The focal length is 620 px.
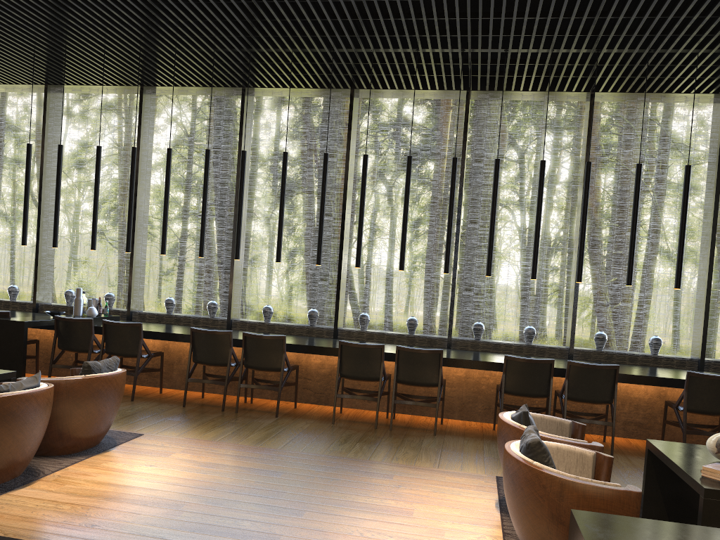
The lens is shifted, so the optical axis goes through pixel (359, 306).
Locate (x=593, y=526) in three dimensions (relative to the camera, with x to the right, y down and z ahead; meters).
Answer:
(0.89, 0.84, 2.38)

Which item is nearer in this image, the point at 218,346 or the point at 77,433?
the point at 77,433

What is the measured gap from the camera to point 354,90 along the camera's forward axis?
8.12 metres

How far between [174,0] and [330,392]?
4.29 meters

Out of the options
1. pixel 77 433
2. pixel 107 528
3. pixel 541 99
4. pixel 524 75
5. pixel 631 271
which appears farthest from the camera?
pixel 541 99

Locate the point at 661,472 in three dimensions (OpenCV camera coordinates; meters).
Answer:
(1.93, 1.06, 3.98)

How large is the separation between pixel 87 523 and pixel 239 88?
6.54 meters

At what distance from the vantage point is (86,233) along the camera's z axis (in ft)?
29.3

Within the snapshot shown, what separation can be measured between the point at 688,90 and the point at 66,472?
762 cm

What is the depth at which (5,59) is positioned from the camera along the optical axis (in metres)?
7.95

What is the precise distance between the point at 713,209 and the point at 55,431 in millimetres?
7302

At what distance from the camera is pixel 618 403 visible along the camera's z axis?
6468mm

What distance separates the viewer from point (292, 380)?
23.3 feet

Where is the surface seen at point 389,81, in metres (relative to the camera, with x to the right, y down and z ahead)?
(0.38, -2.86, 7.92)

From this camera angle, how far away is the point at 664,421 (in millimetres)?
6071

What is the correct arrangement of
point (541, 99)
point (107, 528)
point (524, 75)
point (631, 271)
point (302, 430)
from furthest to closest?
point (541, 99)
point (524, 75)
point (631, 271)
point (302, 430)
point (107, 528)

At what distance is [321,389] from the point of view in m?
7.04

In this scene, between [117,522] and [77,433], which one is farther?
[77,433]

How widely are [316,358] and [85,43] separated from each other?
455cm

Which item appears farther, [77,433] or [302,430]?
[302,430]

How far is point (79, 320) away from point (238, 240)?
1922mm

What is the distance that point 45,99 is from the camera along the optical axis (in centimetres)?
895

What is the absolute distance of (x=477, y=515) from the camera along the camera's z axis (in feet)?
12.8
